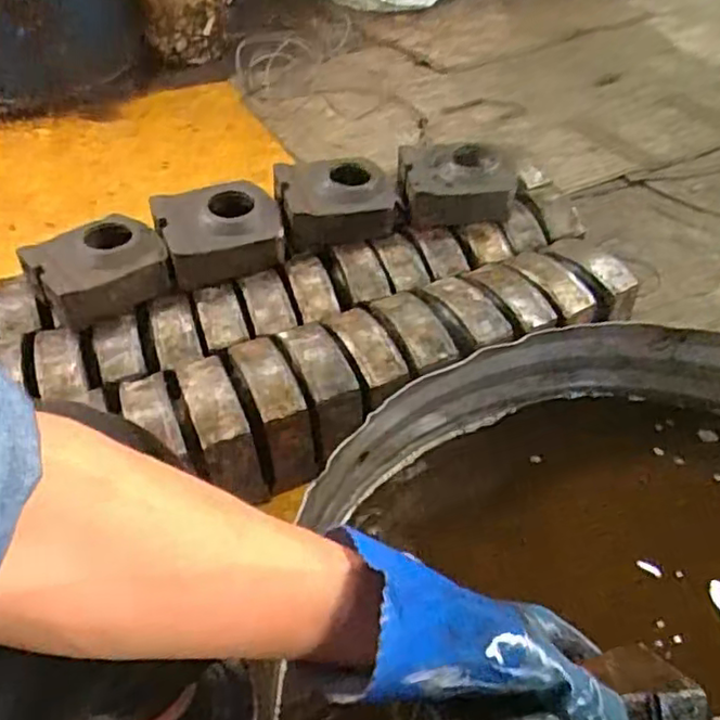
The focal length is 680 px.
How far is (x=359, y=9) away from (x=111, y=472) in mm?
2672

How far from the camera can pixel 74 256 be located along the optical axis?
1.031m

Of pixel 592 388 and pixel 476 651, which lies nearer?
pixel 476 651

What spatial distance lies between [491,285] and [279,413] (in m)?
0.384

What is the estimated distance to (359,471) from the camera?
58.9cm

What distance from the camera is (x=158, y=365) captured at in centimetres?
99.6

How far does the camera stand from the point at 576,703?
399 millimetres

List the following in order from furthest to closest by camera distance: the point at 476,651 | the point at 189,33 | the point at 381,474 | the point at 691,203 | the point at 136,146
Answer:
the point at 189,33 > the point at 136,146 > the point at 691,203 > the point at 381,474 > the point at 476,651

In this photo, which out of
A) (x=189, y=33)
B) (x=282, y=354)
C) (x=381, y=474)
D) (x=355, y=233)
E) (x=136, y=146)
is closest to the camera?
(x=381, y=474)

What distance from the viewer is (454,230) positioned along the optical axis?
1153mm

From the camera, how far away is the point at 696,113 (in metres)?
1.887

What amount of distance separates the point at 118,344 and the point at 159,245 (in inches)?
6.60

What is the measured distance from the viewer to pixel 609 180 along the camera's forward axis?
1.635 metres

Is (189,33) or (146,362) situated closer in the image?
(146,362)

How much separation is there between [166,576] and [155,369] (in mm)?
733

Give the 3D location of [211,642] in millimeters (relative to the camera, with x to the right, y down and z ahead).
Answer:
(-72, 137, 332)

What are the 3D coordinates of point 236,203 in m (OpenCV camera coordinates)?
(-0.203, -0.259, 1.130)

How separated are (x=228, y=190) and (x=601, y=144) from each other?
42.65 inches

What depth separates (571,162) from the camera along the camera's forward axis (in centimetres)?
168.8

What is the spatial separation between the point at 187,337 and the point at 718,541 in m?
0.712

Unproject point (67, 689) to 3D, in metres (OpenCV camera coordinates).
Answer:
(-0.163, 0.184, 0.382)

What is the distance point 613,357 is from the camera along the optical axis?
0.633 metres

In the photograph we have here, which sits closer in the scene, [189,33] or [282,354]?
[282,354]
